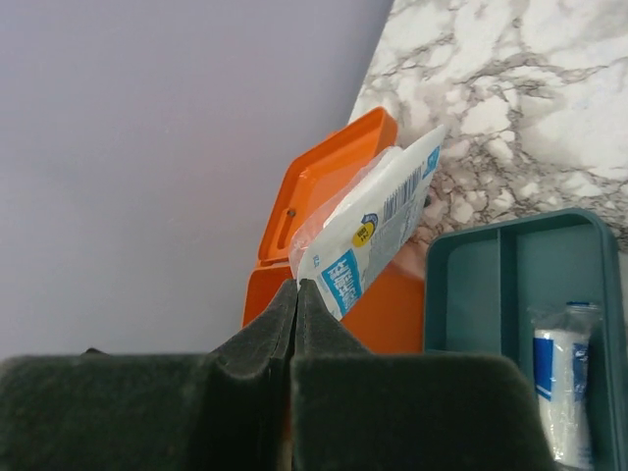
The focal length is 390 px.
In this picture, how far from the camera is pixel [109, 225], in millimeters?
approx. 590 millimeters

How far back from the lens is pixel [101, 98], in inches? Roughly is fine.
approx. 21 inches

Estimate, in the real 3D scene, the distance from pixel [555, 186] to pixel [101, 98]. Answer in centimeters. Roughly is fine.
approx. 56 centimeters

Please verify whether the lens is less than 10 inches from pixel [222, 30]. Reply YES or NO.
NO

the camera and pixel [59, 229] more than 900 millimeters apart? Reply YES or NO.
NO

